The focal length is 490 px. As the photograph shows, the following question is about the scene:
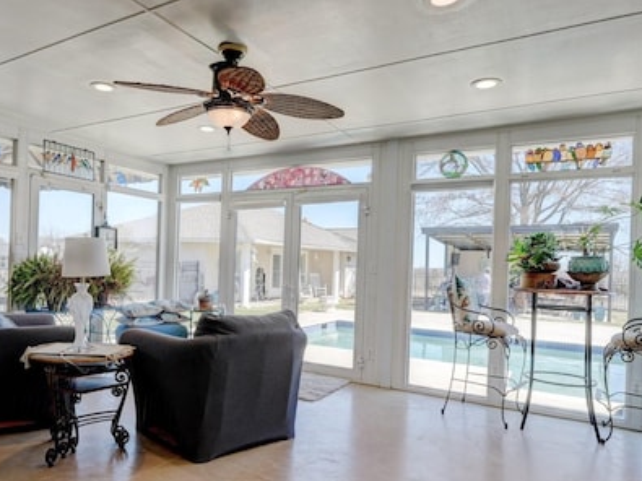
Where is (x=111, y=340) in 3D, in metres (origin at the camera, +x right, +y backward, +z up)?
(-2.53, -5.56, -1.20)

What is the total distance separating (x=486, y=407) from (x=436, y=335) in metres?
0.82

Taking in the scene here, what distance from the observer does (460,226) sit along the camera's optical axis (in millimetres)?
5080

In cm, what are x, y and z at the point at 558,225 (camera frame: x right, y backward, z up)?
(206, -464, 12)

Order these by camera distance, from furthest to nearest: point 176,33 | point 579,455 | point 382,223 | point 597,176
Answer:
point 382,223 > point 597,176 > point 579,455 > point 176,33

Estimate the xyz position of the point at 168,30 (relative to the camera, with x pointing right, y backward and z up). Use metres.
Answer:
(-0.90, -2.83, 1.22)

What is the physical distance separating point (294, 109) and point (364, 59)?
641mm

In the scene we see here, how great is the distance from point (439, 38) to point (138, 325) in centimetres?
391

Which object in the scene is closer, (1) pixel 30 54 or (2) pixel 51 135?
(1) pixel 30 54

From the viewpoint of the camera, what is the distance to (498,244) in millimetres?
4850

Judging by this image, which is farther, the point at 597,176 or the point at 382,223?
the point at 382,223

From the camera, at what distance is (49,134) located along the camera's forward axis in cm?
503

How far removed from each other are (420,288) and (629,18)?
2.94m

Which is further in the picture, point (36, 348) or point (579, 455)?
point (579, 455)

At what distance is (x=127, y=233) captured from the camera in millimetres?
6078

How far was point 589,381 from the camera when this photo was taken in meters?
4.17

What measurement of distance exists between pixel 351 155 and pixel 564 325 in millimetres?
2684

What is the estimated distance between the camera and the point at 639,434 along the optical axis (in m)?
4.14

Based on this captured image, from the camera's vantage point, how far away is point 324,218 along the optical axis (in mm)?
5801

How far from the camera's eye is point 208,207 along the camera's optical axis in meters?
6.48

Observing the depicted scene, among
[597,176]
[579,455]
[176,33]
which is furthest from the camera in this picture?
[597,176]

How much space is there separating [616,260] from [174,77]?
153 inches

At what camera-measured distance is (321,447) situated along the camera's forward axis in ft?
11.0
